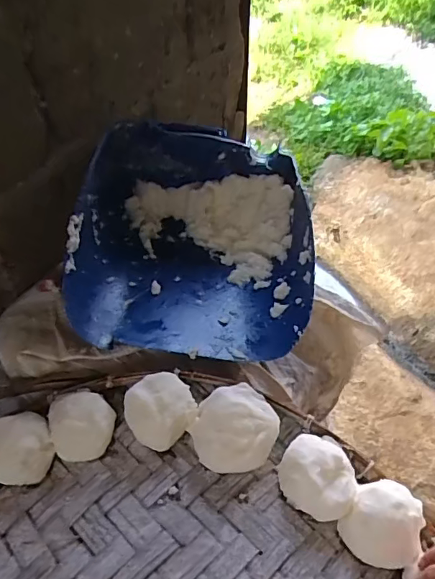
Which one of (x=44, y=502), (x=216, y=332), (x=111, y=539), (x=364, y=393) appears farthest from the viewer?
(x=364, y=393)

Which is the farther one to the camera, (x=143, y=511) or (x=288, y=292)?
(x=288, y=292)

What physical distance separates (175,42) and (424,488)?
1049 mm

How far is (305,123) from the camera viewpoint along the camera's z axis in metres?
2.114

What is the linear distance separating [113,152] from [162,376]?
1.181 ft

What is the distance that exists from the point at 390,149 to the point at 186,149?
133.9 cm

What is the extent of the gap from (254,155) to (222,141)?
0.049m

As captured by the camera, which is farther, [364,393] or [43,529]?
[364,393]

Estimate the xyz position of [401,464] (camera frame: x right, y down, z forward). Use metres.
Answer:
(0.436, 0.415, 1.136)

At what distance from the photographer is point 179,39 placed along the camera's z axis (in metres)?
0.734

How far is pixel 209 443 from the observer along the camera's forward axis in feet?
1.557

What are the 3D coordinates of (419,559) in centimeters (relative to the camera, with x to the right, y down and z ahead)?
(18.2, 24.3, 42.9)

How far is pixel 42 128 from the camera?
58.9 centimetres

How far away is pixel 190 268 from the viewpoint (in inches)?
26.55

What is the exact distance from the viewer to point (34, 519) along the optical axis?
0.482 meters

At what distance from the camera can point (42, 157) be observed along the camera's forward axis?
0.615m

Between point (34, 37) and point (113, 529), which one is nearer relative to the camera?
point (113, 529)

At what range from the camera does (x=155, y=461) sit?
50.1 centimetres

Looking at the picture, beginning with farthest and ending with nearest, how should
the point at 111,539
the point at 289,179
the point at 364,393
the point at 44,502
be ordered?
the point at 364,393 > the point at 289,179 > the point at 44,502 > the point at 111,539

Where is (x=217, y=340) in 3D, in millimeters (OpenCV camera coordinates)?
(0, 61, 579)

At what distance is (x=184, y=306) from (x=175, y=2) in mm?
437

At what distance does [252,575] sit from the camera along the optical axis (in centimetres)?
41.8

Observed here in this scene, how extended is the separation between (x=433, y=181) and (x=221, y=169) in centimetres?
137.5
